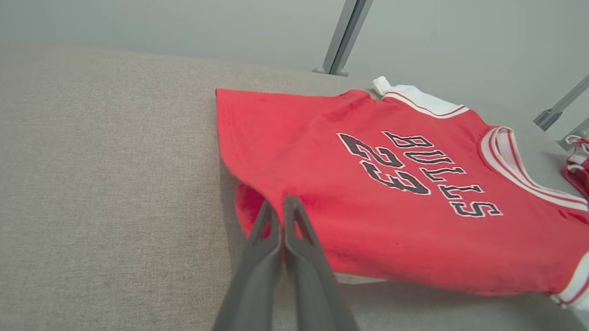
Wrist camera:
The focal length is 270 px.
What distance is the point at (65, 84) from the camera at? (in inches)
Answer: 11.9in
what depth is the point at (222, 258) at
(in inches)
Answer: 8.2in
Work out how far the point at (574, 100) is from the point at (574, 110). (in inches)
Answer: 2.1in
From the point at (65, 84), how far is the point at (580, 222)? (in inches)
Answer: 24.5in
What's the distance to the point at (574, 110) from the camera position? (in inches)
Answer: 43.2in
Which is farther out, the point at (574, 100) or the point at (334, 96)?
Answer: the point at (574, 100)
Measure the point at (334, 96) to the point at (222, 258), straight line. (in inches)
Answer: 11.6in
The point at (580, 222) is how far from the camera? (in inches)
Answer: 12.4in
